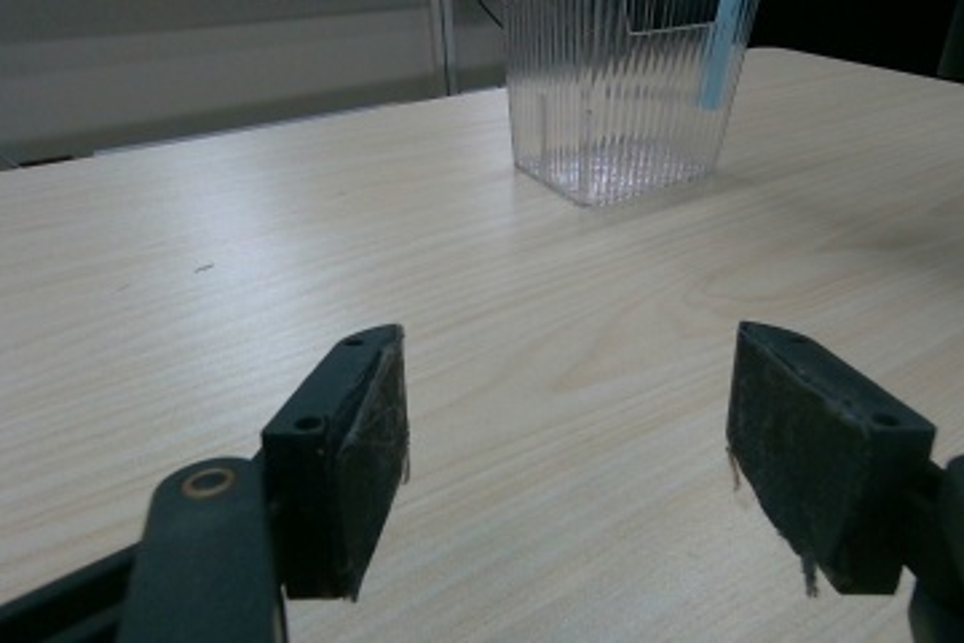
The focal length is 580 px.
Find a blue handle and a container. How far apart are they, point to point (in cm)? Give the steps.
Blue handle: pixel (718, 60), depth ≈ 29.3 cm
Container: pixel (619, 92), depth ≈ 27.4 cm
Difference in the image plane ≈ 5.9 cm
Depth difference = 29.3 - 27.4 = 1.9 cm
Straight-line distance = √(difference in the image plane² + depth difference²) = √(5.9² + 1.9²) = 6.2 cm
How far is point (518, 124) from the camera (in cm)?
33.0
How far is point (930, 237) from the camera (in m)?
0.284
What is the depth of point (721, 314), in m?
0.230
